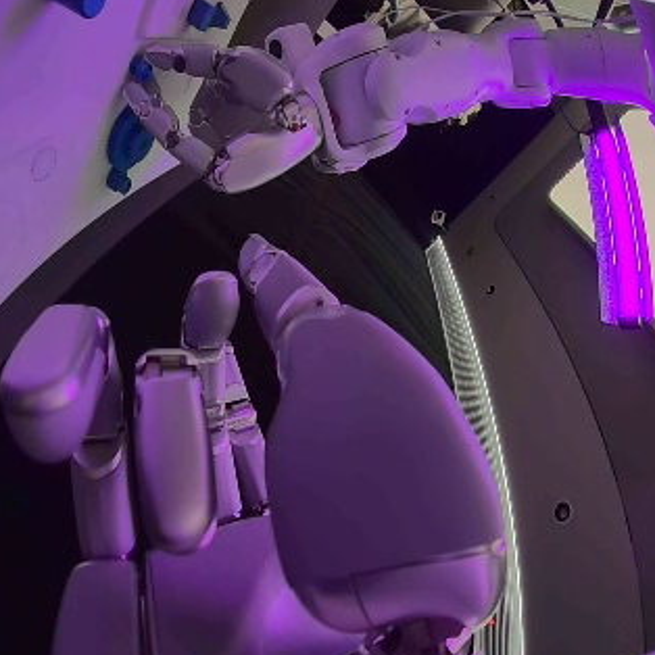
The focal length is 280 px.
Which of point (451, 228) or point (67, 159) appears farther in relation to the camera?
point (451, 228)

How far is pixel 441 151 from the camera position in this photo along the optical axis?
9.068ft

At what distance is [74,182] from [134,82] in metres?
0.087

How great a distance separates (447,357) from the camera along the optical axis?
7.694ft

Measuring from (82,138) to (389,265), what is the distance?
209.5 centimetres

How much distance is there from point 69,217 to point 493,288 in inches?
104.53

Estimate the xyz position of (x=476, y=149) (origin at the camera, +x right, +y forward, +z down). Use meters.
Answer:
(1.735, 2.781, -1.627)

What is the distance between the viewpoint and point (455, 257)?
2.828 m

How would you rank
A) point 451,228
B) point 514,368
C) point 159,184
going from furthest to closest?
point 451,228, point 514,368, point 159,184

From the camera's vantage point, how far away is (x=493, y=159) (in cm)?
284.2

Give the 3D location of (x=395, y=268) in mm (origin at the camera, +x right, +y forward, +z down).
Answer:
(546, 2216, -381)

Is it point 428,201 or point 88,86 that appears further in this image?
point 428,201

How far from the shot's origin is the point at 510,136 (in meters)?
2.717

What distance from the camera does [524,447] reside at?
1437 millimetres

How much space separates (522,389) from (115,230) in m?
2.115

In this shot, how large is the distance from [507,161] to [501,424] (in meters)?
2.637

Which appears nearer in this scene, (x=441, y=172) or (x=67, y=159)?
(x=67, y=159)

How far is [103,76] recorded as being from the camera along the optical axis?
0.135 meters

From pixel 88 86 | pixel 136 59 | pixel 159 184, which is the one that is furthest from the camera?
pixel 159 184

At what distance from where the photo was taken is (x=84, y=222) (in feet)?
0.692

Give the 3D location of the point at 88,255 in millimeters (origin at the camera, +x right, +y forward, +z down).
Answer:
(-292, 262, -78)

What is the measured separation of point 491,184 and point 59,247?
143.80 inches

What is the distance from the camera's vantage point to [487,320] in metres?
2.148
